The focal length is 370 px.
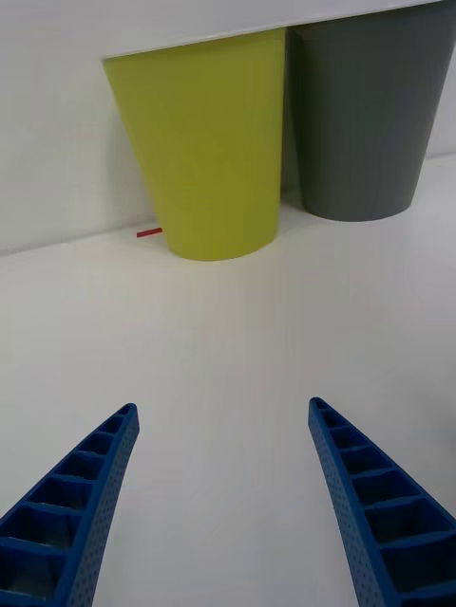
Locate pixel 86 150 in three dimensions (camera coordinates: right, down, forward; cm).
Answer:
(-19.8, -22.0, 52.5)

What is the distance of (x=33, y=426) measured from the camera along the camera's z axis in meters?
0.278

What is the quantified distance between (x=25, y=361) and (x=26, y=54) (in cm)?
37.6

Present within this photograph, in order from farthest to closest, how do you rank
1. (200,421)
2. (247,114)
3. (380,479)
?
(247,114) > (200,421) > (380,479)

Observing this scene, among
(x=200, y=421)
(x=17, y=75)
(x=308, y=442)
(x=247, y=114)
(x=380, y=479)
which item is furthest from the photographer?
(x=17, y=75)

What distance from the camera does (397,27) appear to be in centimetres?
35.8

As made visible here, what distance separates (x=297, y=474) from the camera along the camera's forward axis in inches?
8.46

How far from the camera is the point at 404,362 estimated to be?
0.276m

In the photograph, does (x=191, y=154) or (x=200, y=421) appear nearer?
(x=200, y=421)

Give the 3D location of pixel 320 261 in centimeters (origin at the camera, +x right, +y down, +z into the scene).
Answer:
(10.9, -5.1, 43.4)

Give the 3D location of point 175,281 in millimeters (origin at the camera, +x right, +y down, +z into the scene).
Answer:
(-61, -29, 443)

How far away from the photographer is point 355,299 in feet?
1.178

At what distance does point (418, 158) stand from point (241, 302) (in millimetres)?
303

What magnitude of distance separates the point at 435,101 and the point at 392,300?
0.262 metres

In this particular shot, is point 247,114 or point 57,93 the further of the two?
point 57,93

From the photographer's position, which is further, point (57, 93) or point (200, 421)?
point (57, 93)

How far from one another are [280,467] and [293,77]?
1.453 feet

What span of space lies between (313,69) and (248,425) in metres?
0.390

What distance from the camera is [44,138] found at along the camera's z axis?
50.4 centimetres

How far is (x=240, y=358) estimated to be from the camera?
0.311m

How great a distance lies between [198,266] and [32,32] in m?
0.339

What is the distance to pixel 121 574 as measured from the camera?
0.184m

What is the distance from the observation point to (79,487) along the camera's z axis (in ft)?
0.350
